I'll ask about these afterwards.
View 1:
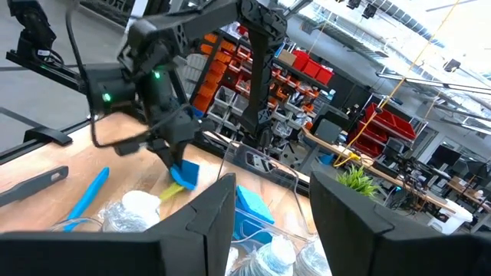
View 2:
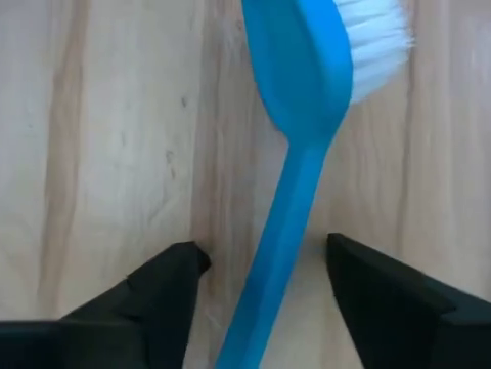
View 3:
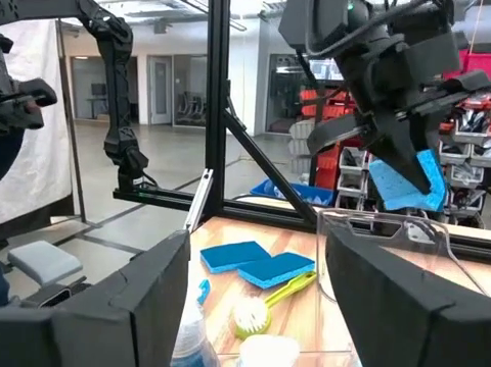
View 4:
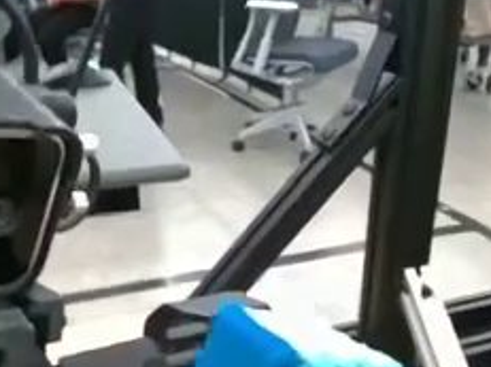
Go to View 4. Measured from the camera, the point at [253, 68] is 348 cm away.
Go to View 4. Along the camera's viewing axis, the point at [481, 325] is 60 cm out.
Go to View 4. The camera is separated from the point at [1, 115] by 14 cm.
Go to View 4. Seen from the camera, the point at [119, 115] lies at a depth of 99 cm.
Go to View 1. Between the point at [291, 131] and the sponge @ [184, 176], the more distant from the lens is the point at [291, 131].
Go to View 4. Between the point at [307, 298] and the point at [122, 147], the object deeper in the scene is the point at [307, 298].
